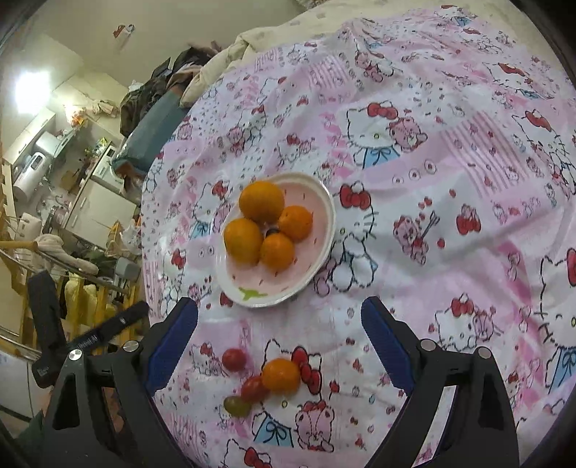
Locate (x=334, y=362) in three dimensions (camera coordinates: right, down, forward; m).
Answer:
(0.047, 0.127, 0.195)

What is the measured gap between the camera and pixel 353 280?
226 millimetres

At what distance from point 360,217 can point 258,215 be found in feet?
0.45

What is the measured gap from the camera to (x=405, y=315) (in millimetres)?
183

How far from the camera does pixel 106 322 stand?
0.15m

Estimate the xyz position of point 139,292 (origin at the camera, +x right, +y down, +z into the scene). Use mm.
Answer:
(-1029, 406, 1279)

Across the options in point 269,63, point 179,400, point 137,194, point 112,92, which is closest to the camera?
point 179,400

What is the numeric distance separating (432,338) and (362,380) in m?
0.07

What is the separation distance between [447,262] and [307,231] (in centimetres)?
17.1

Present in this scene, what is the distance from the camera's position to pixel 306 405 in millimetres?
185

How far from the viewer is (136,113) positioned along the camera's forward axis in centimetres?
68.7

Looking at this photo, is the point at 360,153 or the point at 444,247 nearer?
the point at 444,247

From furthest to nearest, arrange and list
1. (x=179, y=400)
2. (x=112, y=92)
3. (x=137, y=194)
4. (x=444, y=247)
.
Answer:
(x=112, y=92), (x=137, y=194), (x=179, y=400), (x=444, y=247)

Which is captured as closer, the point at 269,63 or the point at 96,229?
the point at 269,63

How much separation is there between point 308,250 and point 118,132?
3.18 m

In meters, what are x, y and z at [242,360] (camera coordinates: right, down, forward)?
(-0.056, 0.161, 0.249)

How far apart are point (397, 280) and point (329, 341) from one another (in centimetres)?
9.2

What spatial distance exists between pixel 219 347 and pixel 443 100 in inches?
17.94

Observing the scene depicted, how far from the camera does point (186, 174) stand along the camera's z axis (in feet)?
1.55

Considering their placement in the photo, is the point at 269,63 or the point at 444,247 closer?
the point at 444,247

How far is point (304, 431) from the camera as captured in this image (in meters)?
0.16

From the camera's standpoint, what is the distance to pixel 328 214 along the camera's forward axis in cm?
26.4

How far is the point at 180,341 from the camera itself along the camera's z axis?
83 millimetres
